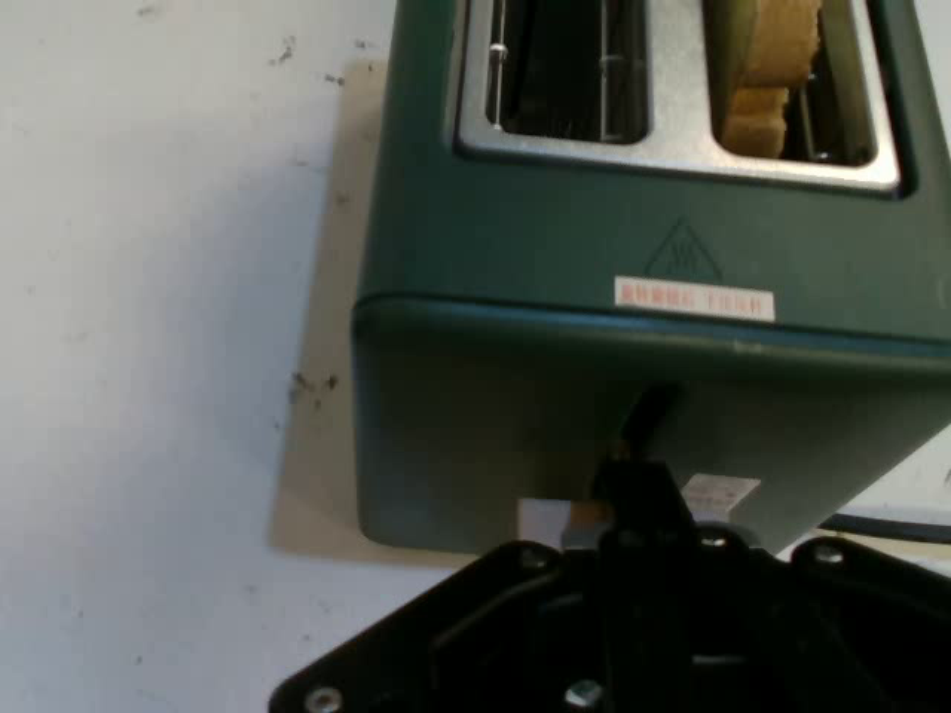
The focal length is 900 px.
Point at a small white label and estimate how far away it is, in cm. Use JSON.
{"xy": [731, 303], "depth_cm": 17.2}
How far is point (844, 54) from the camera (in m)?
0.210
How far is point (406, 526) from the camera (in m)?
0.275
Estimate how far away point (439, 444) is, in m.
0.213
